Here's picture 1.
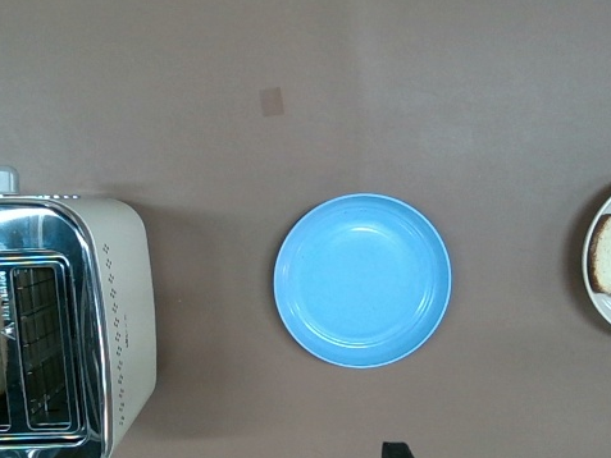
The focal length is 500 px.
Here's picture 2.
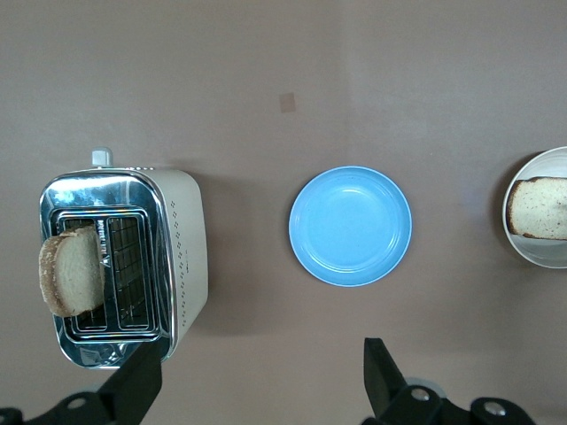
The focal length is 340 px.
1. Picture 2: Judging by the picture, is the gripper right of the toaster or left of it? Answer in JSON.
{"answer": "right"}
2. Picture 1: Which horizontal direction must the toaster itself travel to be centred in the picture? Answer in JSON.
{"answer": "right"}
